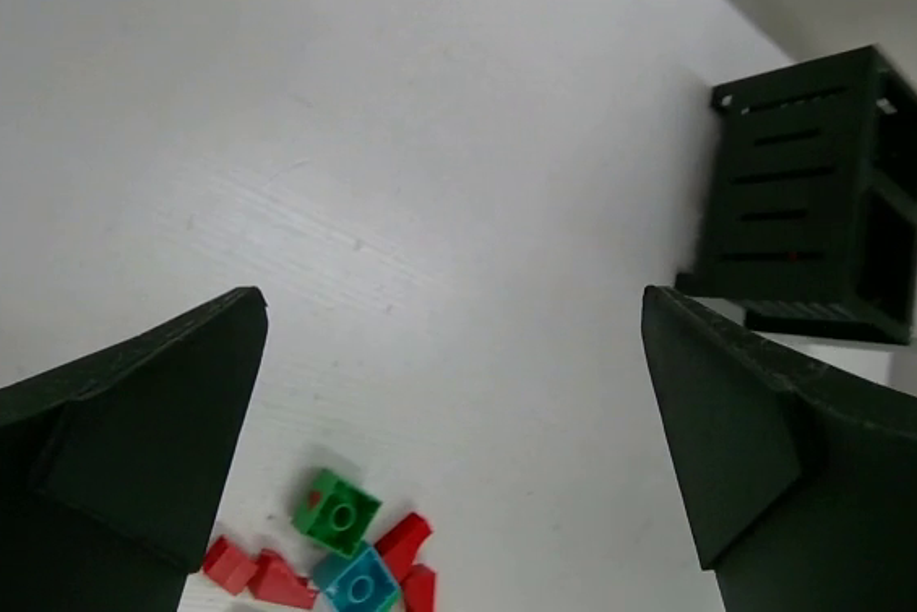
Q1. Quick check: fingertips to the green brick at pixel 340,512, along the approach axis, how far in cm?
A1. 1.2 centimetres

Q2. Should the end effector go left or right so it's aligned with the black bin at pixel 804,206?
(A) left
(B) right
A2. (B)

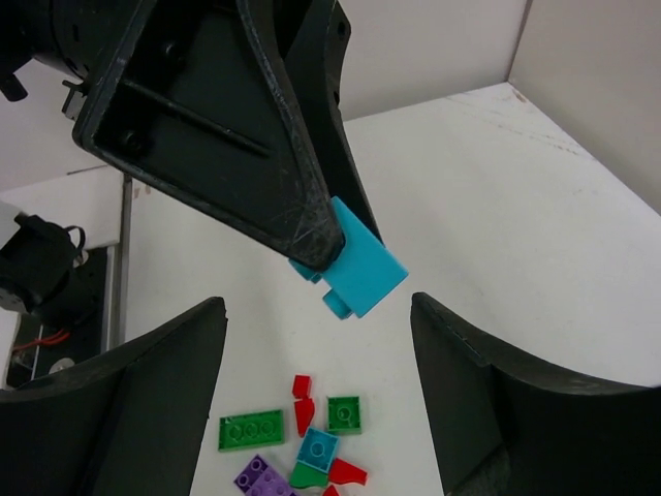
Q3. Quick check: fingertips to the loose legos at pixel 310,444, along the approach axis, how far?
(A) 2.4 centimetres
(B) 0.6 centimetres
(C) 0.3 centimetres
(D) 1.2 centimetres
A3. (A)

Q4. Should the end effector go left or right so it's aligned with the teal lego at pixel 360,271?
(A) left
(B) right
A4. (B)

